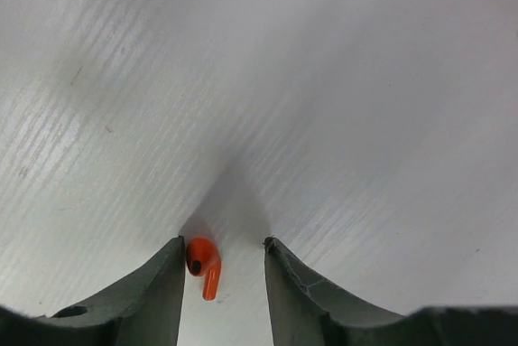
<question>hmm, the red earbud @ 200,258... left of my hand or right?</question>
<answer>left</answer>
